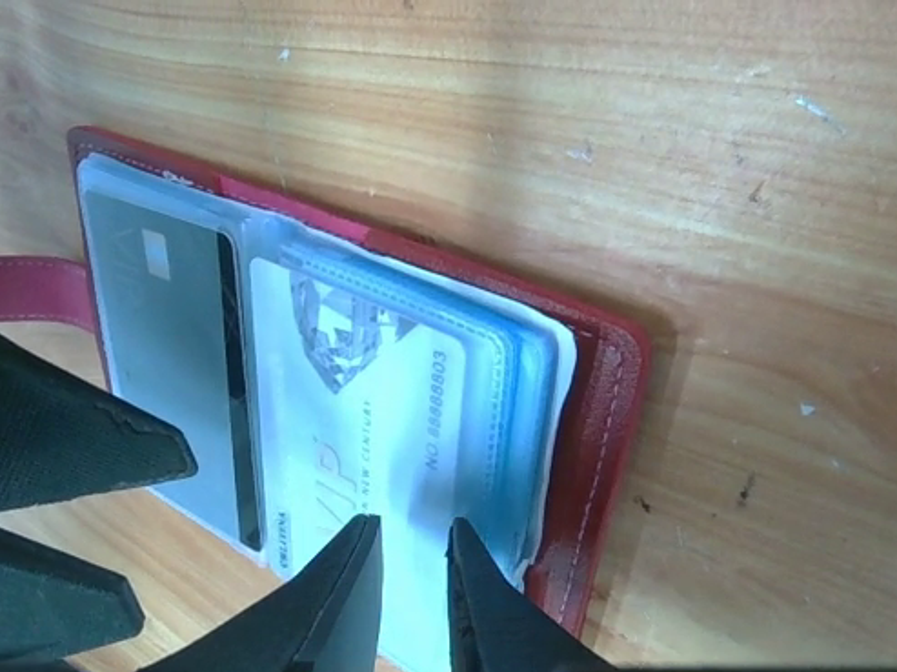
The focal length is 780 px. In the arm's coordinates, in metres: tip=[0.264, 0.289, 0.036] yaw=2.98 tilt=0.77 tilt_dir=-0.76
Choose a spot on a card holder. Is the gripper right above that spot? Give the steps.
Card holder: at (6, 290)
Spot straight below the gripper: (427, 523)
Gap right in the picture: about -0.154 m
Gap up in the picture: about 0.019 m
Picture right, in the arm's axes = (cos(yaw), sin(yaw)) = (cos(2.98), sin(2.98)) = (-0.987, 0.161)
Picture up, in the arm's axes = (-sin(yaw), cos(yaw)) = (-0.161, -0.987)
Move = gap right * picture right + gap up * picture up = -0.154 * (-0.987, 0.161) + 0.019 * (-0.161, -0.987) = (0.149, -0.044) m
New position = tip + move = (0.264, 0.289) + (0.149, -0.044) = (0.413, 0.245) m
Length of the move = sqrt(0.149^2 + (-0.044)^2) = 0.155 m
Lined up (within 0.02 m)? 0.155 >= 0.02, so no
